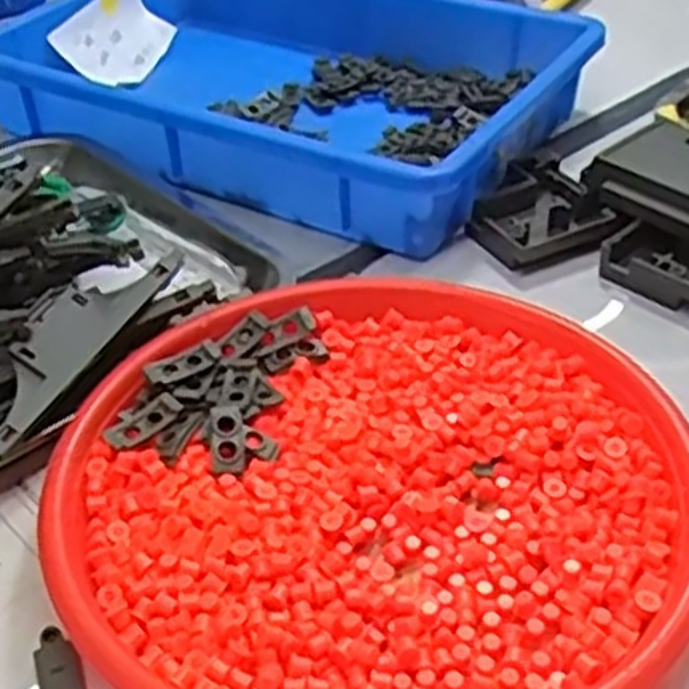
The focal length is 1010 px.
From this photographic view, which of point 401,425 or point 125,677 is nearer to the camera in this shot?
point 125,677

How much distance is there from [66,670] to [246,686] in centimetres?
7.1

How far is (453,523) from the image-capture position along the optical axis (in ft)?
1.311

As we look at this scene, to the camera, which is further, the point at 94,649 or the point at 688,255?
the point at 688,255

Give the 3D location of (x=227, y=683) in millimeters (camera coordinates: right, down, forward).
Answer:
(-39, 114, 335)

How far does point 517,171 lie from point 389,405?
0.228 metres

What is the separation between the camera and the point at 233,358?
469mm

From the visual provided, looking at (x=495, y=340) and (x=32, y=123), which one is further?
(x=32, y=123)

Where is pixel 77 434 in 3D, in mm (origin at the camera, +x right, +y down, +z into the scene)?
(-112, 38, 421)

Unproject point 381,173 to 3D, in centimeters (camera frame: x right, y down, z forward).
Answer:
(2.0, -9.0, 53.8)

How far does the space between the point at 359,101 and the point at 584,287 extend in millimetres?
257

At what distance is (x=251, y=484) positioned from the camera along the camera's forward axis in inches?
16.18

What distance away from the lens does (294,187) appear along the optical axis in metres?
0.585

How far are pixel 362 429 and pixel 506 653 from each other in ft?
0.392

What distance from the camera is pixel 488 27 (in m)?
0.720

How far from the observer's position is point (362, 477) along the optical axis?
413 mm

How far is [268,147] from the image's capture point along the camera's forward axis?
57.1 centimetres

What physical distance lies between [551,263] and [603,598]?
0.770 ft

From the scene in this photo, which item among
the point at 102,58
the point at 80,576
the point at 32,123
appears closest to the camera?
the point at 80,576

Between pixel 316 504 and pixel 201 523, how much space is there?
0.151ft

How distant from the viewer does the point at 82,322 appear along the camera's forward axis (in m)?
0.456

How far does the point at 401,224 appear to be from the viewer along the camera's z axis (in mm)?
562

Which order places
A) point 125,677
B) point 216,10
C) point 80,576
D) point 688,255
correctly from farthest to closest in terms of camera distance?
point 216,10
point 688,255
point 80,576
point 125,677
